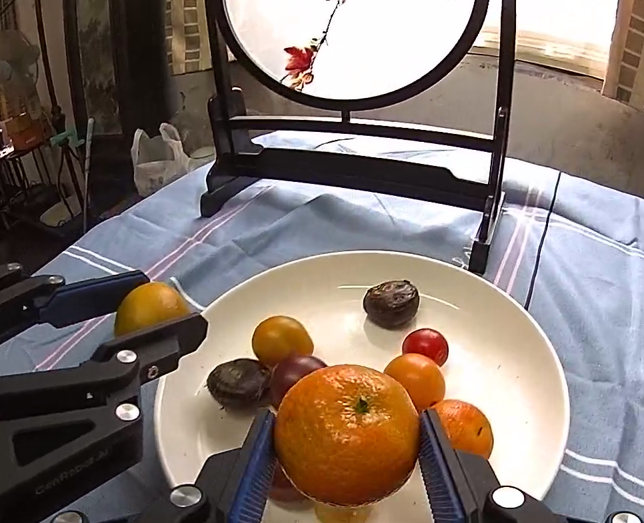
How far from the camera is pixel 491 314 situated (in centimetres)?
28.1

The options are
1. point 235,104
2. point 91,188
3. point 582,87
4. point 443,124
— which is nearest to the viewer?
point 235,104

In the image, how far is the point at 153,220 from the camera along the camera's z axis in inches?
19.75

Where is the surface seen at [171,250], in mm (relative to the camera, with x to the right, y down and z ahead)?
(-170, -16, 442)

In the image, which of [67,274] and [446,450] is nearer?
[446,450]

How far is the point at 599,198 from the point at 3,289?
634 mm

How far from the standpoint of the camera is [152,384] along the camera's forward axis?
0.919 ft

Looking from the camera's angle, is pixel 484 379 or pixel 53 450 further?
pixel 484 379

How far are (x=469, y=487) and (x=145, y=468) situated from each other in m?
0.22

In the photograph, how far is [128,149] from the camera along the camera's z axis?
148.1 cm

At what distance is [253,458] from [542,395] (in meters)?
0.20

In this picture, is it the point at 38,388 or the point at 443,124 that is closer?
the point at 38,388

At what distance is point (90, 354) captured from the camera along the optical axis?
314 mm

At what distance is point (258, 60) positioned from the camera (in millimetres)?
436

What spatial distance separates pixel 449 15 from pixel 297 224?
0.28 meters

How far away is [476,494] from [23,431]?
114mm

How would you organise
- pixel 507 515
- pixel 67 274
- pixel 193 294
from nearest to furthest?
pixel 507 515
pixel 193 294
pixel 67 274

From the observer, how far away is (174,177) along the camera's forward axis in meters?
1.23

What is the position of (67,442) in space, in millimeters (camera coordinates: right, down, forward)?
(-71, 46, 88)

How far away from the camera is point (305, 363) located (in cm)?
23.3

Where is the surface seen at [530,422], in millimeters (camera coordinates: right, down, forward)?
(125, 94, 210)

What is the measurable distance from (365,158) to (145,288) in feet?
1.11

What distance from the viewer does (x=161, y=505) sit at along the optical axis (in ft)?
0.22
